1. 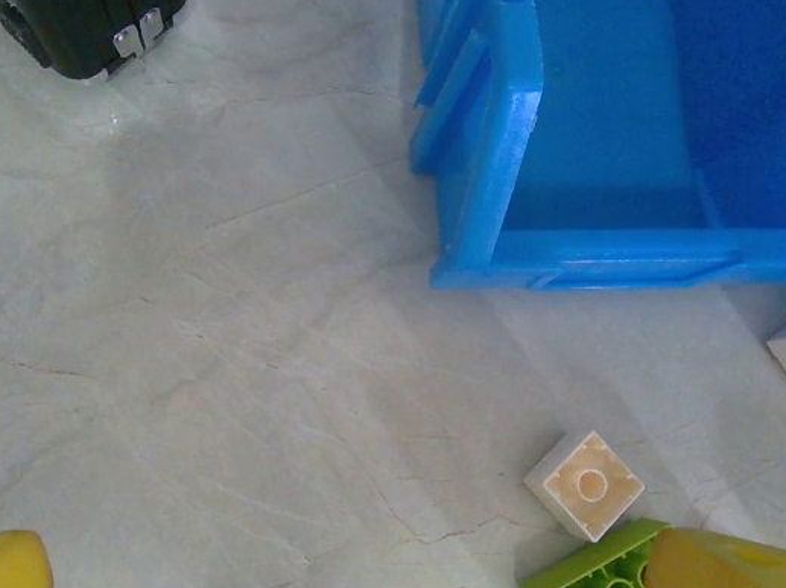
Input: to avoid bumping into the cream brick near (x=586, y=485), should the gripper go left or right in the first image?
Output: left
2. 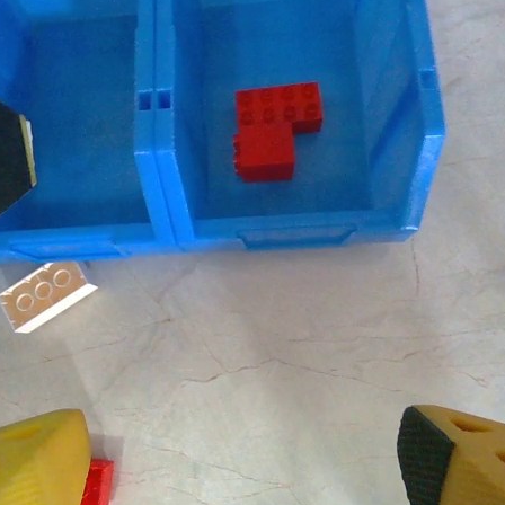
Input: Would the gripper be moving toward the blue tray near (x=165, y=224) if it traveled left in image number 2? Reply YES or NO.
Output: YES.
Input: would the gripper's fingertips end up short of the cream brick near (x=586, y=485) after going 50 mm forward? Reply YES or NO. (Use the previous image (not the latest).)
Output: YES.
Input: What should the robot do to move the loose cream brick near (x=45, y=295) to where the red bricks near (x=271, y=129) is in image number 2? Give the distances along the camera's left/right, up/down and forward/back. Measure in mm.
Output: 164 to the right; 120 up; 4 back
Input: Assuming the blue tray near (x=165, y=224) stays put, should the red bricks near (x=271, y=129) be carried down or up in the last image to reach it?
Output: down
